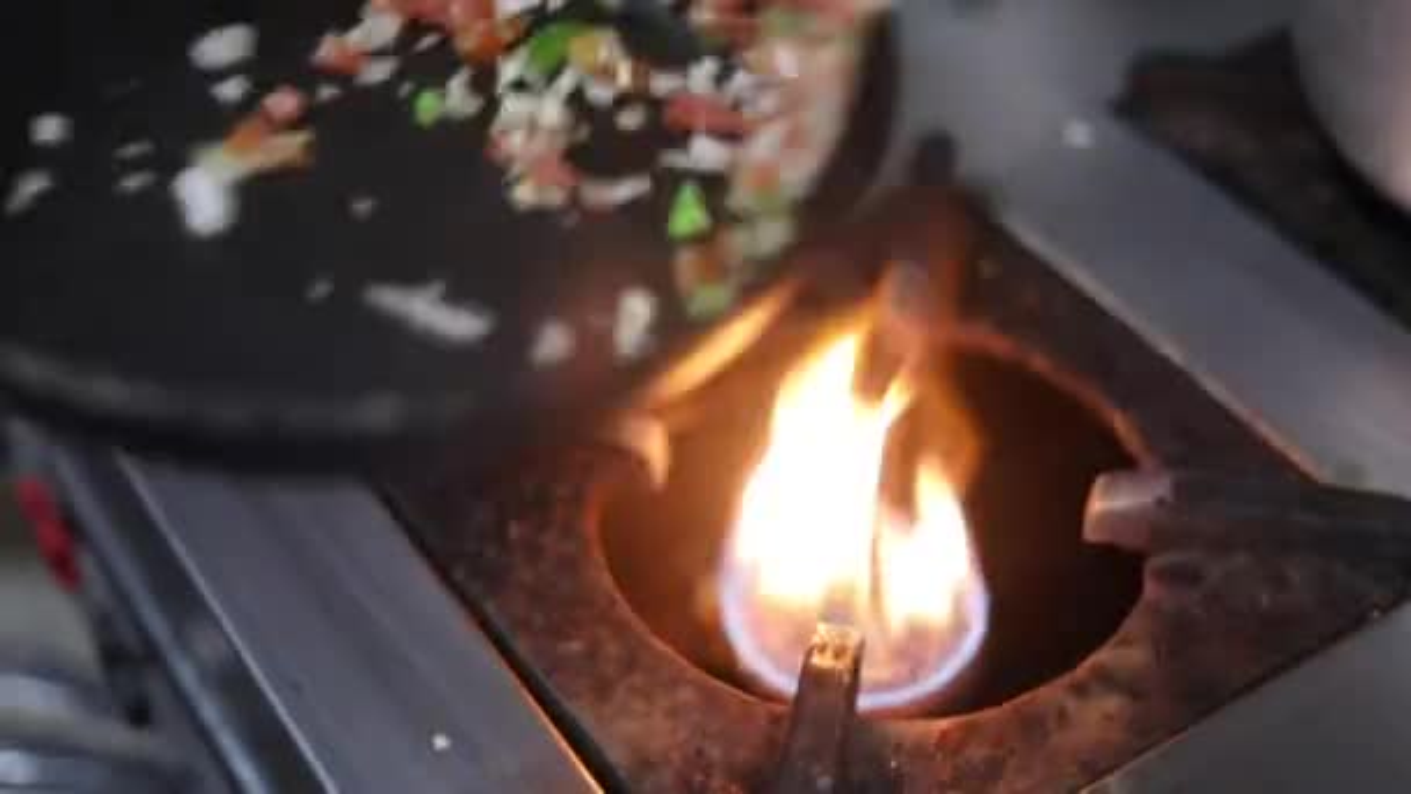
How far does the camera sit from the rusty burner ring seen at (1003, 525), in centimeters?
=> 93.2
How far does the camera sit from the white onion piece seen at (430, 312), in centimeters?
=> 88.0
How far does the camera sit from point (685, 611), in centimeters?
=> 90.5
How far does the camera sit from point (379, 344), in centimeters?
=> 87.2
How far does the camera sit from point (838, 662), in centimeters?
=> 81.8
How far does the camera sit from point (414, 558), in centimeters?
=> 88.1
